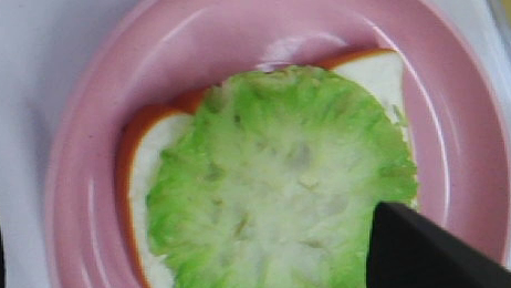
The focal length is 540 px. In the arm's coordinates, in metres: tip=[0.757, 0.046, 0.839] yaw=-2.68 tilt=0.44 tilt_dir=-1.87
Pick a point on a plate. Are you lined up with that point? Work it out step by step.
Plate: pixel (289, 4)
Where the gripper would land: (100, 166)
Gap right in the picture: about 0.082 m
Gap up in the picture: about 0.068 m
Picture right, in the arm's axes = (cos(yaw), sin(yaw)) = (cos(-2.68), sin(-2.68)) = (-0.895, -0.445)
Picture up, in the arm's axes = (-sin(yaw), cos(yaw)) = (0.445, -0.895)
Move = gap right * picture right + gap up * picture up = 0.082 * (-0.895, -0.445) + 0.068 * (0.445, -0.895) = (-0.043, -0.097) m
New position = tip + move = (0.757, 0.046) + (-0.043, -0.097) = (0.714, -0.051) m
Length of the move = sqrt((-0.043)^2 + (-0.097)^2) = 0.106 m
Lined up (within 0.02 m)? 0.106 >= 0.02, so no
